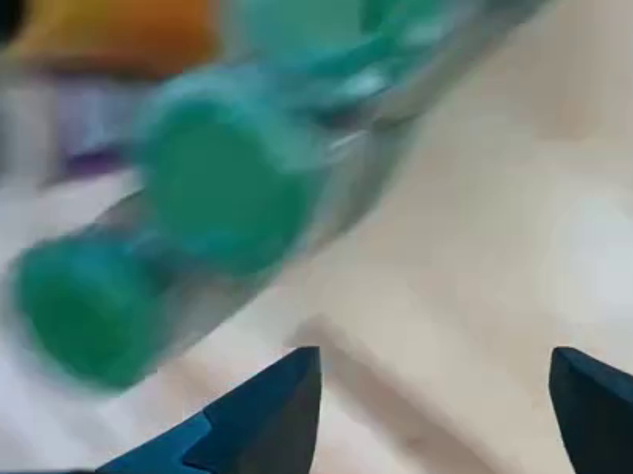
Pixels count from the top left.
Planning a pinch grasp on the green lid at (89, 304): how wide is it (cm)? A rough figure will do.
4 cm
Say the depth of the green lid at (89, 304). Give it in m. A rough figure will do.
0.13 m
